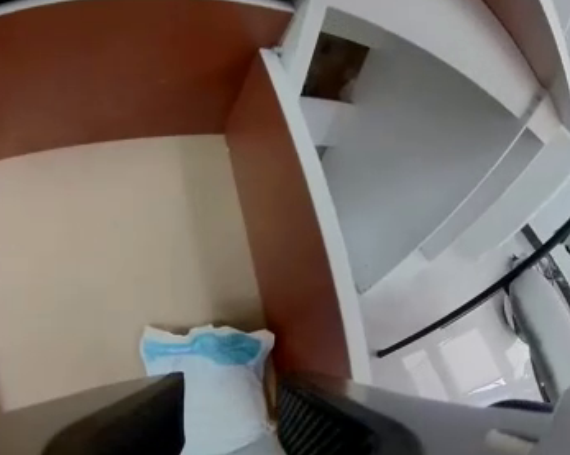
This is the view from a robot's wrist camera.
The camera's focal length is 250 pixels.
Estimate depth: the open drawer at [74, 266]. 5.5in
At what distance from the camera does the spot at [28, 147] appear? 5.4in
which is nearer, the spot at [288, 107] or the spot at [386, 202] the spot at [288, 107]
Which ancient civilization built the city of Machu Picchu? The Inca civilization built Machu Picchu.
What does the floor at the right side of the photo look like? It is a pale, shiny floor that reflects light.
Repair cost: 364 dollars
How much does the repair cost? 364 dollars
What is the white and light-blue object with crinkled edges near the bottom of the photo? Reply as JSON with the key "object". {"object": "package"}
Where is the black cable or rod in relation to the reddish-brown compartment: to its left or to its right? To its right
